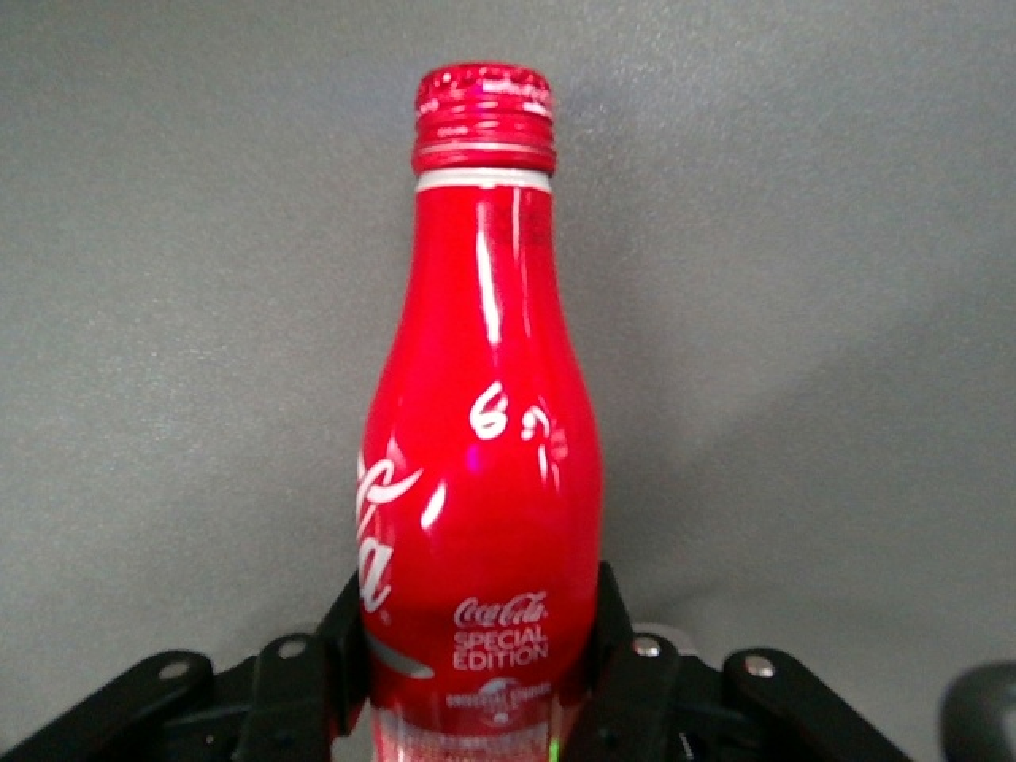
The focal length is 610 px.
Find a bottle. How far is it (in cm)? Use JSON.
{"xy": [478, 469], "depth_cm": 10.4}
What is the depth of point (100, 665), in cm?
16.8
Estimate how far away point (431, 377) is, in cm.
10.7
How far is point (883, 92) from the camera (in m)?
0.143
